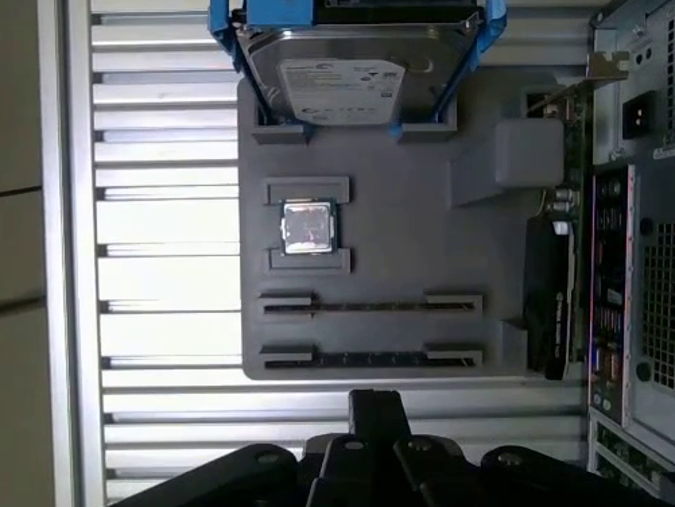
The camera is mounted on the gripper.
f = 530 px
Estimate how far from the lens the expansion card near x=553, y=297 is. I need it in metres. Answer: Approximately 0.29 metres.
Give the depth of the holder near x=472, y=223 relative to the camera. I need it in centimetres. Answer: Approximately 36 centimetres.
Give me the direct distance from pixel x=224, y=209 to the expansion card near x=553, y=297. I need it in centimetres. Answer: Approximately 22 centimetres.
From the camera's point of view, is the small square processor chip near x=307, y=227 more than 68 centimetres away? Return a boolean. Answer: False
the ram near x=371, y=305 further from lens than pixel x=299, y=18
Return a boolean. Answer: True
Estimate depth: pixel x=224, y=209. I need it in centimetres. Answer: Approximately 37 centimetres.
